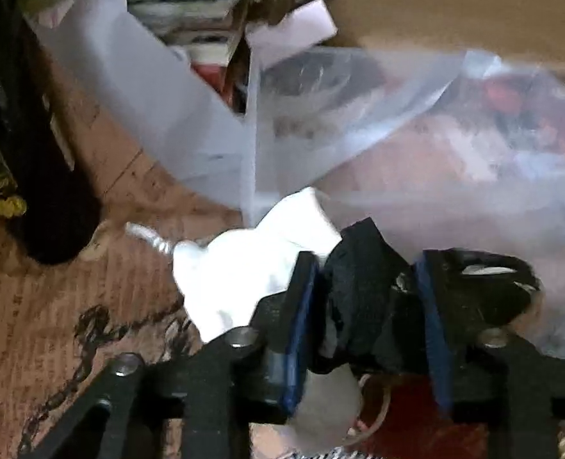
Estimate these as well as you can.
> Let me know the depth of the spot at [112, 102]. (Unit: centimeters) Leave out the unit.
24
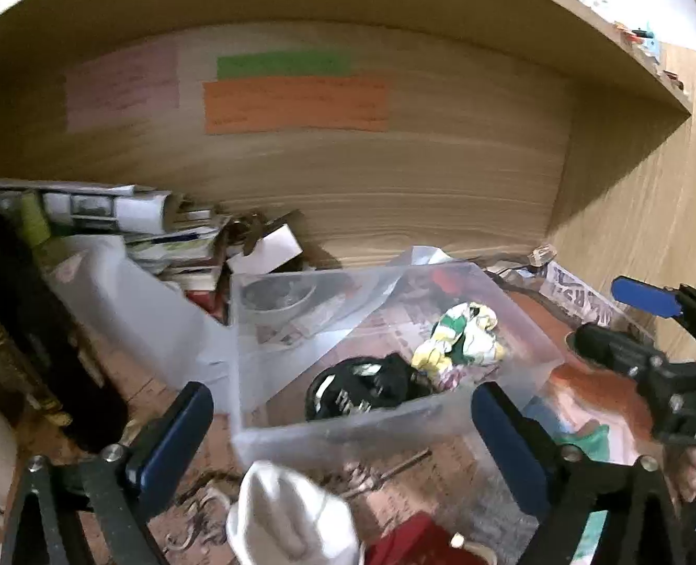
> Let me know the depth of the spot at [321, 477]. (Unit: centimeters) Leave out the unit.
20
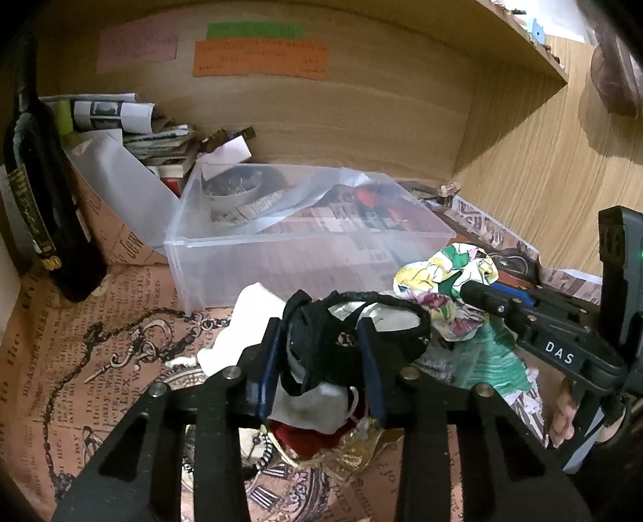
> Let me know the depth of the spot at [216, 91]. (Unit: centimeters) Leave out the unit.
29
